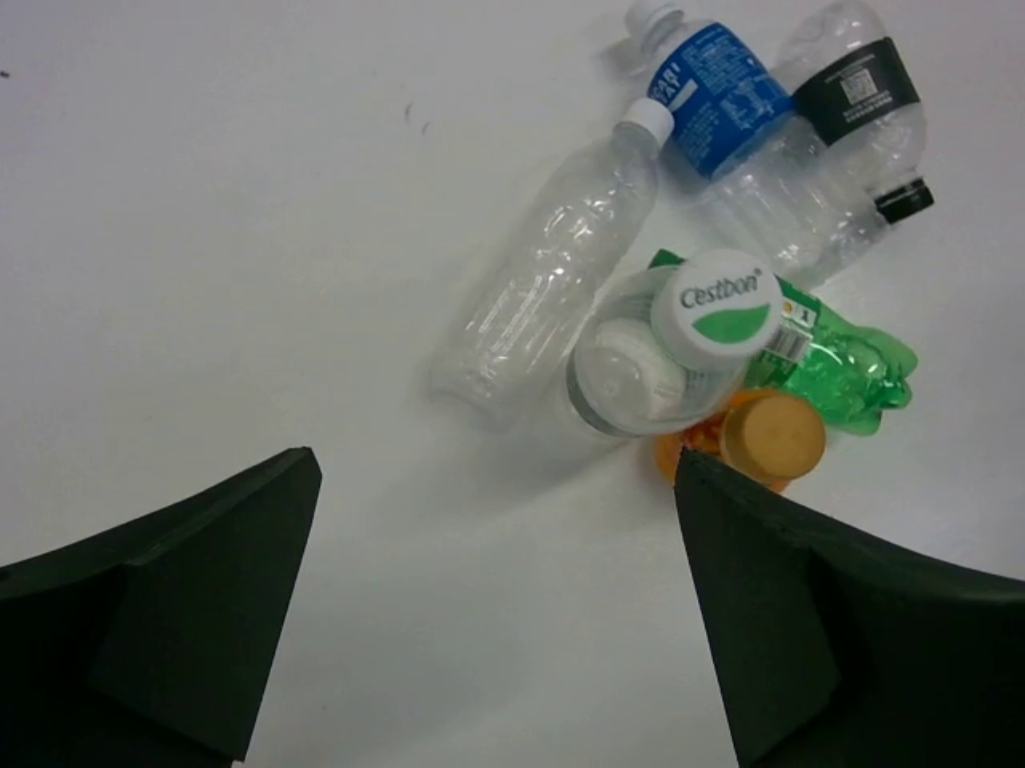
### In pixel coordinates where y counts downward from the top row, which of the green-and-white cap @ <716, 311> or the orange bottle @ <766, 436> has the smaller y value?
The green-and-white cap.

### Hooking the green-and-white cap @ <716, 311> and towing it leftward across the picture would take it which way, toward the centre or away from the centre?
Toward the centre.

